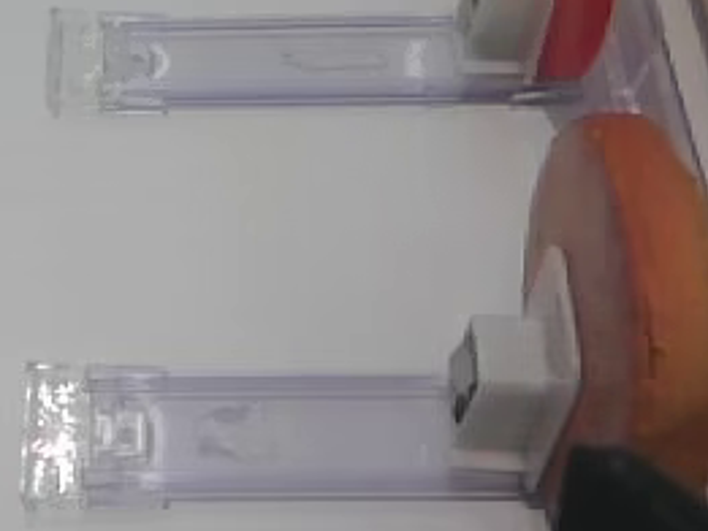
Q: Which is closest to the camera between point (370,437) and point (641,413)?
[A] point (370,437)
[B] point (641,413)
A: [B] point (641,413)
Q: What's the depth to point (481,472)?
[A] 0.302m
[B] 0.166m
A: [A] 0.302m
Q: Distance of point (481,250) from camera < 0.13m?
[A] No
[B] Yes
A: [A] No
